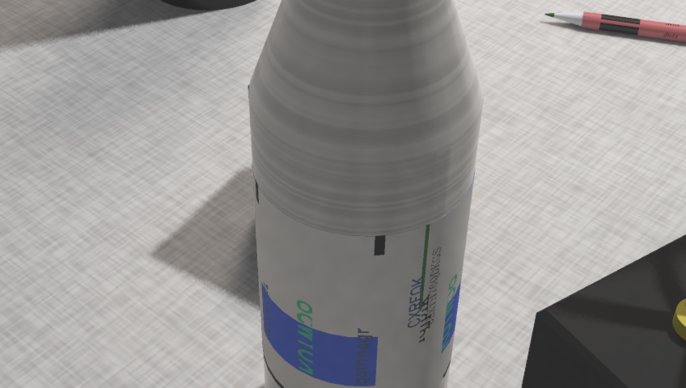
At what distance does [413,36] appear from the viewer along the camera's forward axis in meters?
0.238

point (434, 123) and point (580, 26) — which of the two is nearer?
point (434, 123)

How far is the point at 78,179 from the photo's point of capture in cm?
45.2

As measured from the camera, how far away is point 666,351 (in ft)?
1.022

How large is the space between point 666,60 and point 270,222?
1.039ft

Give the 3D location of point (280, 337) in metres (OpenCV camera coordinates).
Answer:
(-0.018, 0.041, 0.304)

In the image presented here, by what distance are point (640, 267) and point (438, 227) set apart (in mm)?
99

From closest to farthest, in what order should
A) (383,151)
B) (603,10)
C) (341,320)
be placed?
(383,151) → (341,320) → (603,10)

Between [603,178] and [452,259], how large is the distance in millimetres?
193

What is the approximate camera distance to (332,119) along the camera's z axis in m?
0.244

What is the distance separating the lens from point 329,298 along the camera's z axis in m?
0.279

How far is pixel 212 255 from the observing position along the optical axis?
1.374 feet

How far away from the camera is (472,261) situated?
1.372 ft

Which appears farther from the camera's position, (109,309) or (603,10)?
(603,10)

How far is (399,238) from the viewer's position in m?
0.264

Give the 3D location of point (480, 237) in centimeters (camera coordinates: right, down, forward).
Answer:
(5.6, 1.8, 42.9)

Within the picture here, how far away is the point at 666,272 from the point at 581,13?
0.786 ft

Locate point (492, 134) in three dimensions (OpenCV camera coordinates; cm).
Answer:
(6.8, -2.7, 47.9)

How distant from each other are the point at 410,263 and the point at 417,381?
5.2 centimetres

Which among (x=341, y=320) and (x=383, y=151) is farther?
(x=341, y=320)

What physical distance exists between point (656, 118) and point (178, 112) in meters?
0.222

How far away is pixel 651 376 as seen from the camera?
0.304m

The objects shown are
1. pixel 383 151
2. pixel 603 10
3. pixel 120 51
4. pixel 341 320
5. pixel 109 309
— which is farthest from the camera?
pixel 603 10
